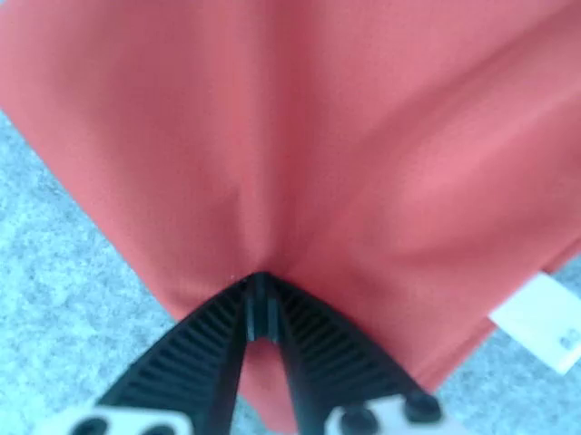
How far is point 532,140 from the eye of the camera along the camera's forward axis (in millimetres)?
112

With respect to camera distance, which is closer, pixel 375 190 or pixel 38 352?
pixel 375 190

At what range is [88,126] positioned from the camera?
0.114 m

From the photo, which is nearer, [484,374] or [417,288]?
[417,288]

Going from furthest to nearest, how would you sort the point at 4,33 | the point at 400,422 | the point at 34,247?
the point at 34,247 → the point at 4,33 → the point at 400,422

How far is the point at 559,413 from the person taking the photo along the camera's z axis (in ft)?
0.454

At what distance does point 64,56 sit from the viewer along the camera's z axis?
0.108m

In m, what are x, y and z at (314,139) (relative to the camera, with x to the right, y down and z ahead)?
(0.007, -0.023, 0.117)

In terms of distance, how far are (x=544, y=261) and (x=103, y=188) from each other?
0.411ft

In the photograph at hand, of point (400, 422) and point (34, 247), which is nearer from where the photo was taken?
point (400, 422)

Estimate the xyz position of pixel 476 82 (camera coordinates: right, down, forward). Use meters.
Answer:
(0.050, -0.037, 0.110)

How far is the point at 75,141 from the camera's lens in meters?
0.115

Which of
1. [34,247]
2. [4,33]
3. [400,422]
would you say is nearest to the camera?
[400,422]

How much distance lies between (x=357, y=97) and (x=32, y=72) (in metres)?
0.088

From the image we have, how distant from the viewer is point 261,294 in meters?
0.117

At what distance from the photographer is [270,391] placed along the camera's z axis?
0.126m

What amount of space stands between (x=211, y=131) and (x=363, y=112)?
0.142ft

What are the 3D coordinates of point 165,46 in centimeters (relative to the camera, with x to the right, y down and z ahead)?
(-3.3, -4.6, 11.1)

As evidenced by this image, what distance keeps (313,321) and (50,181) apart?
0.090 m

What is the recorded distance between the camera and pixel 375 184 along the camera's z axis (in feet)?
0.386

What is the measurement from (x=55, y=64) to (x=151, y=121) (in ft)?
0.091

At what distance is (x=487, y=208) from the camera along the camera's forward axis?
11.5cm

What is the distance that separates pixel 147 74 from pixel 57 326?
3.43 inches
